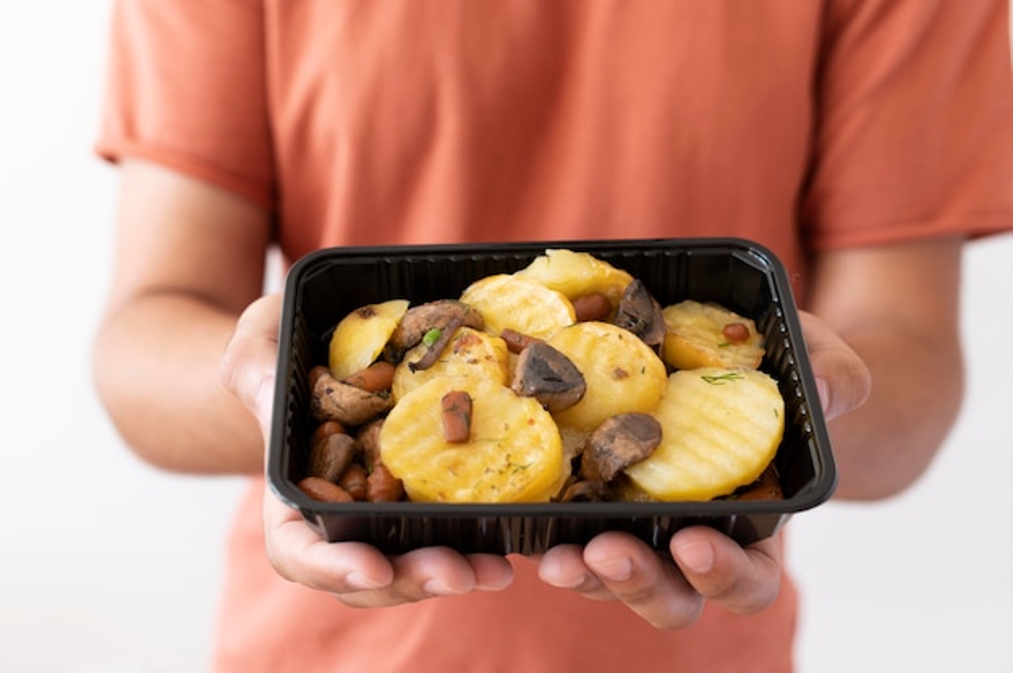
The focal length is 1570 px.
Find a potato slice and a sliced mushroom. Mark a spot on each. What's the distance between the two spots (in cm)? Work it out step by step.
Potato slice: pixel (481, 460), depth ≈ 48.5 cm
Sliced mushroom: pixel (429, 322), depth ≈ 53.0 cm
Gap in the image plane ≈ 4.7 cm
Depth gap = 53.0 - 48.5 = 4.5 cm
Total distance = √(gap in the image plane² + depth gap²) = √(4.7² + 4.5²) = 6.5 cm
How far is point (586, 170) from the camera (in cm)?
67.2
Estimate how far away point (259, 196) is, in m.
0.695
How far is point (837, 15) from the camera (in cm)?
67.7
